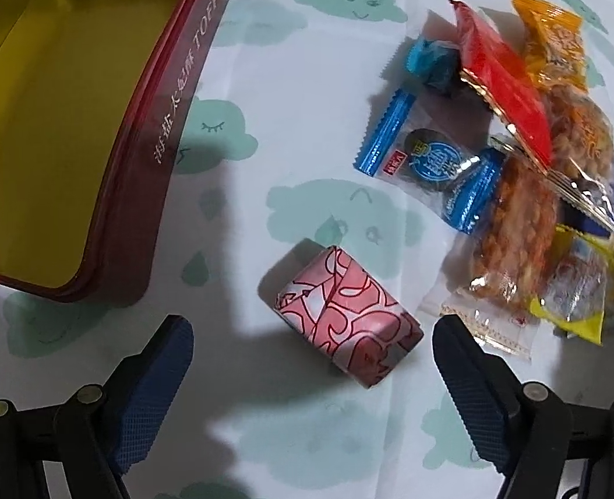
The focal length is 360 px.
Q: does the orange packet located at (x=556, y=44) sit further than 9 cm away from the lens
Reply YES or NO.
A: YES
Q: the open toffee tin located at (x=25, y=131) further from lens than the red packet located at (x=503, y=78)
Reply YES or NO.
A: YES
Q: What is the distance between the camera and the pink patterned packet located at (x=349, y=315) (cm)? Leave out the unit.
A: 12.1
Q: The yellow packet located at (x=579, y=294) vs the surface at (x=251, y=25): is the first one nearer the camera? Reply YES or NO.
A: YES
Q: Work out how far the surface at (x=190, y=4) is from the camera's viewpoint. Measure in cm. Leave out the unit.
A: 11.9
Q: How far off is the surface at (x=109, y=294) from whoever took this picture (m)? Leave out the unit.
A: 0.110
